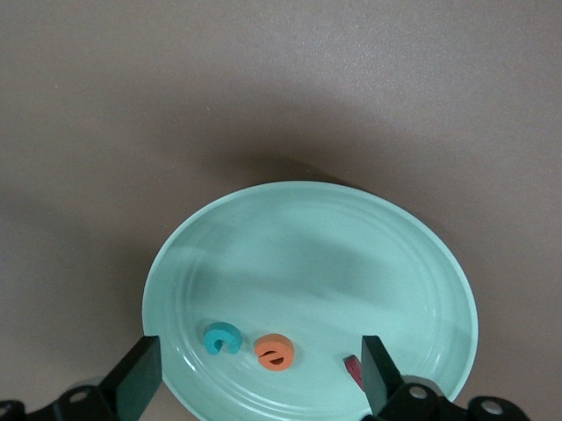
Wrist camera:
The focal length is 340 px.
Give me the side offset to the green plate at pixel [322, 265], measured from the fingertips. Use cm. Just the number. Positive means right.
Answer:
+3.4
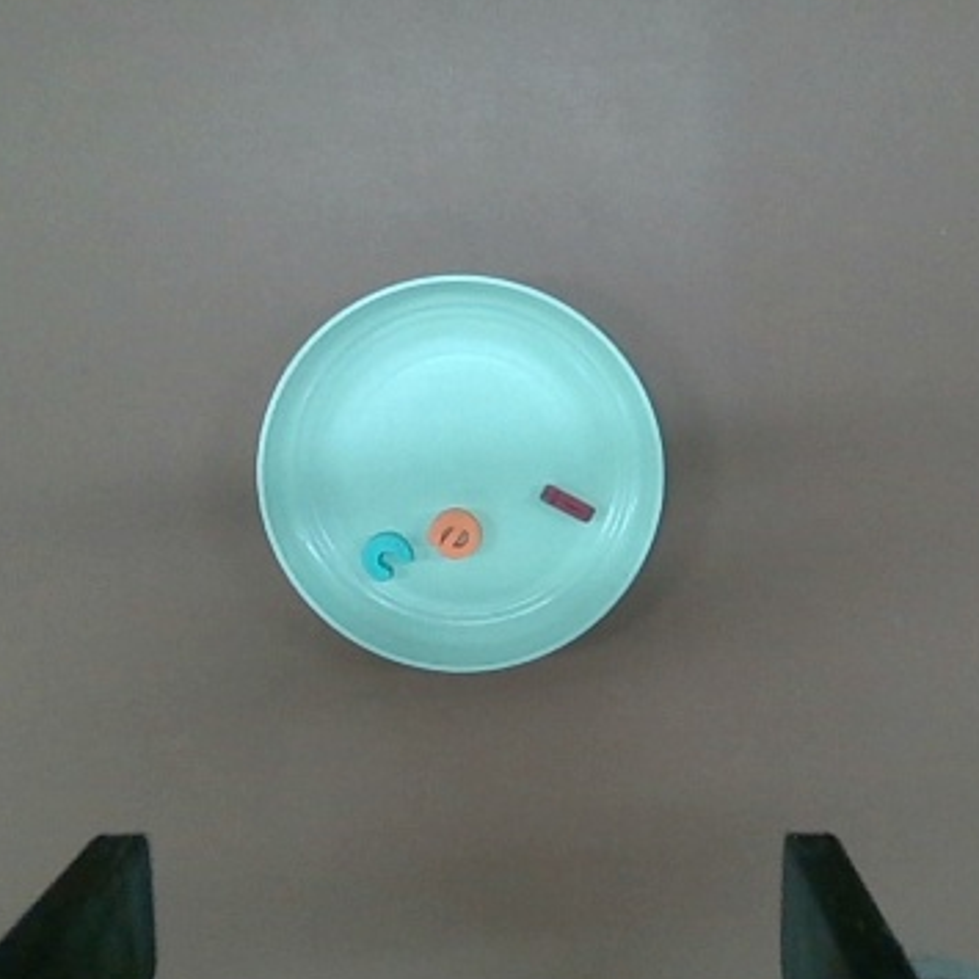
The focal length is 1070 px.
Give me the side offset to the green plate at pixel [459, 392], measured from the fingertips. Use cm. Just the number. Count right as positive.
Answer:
-3.0
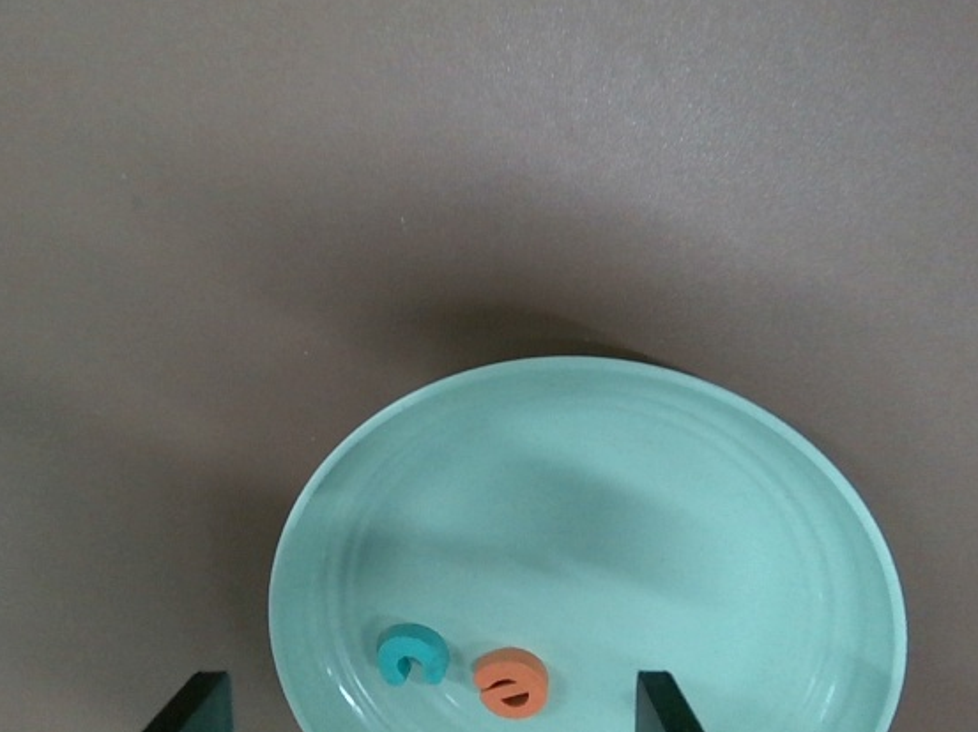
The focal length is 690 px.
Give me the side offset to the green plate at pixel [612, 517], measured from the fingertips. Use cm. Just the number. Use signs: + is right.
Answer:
+5.4
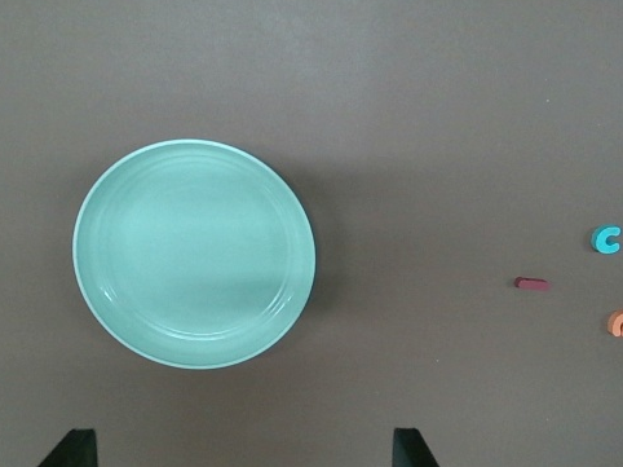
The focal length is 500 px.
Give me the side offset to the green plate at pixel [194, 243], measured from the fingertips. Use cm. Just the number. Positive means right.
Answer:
-6.2
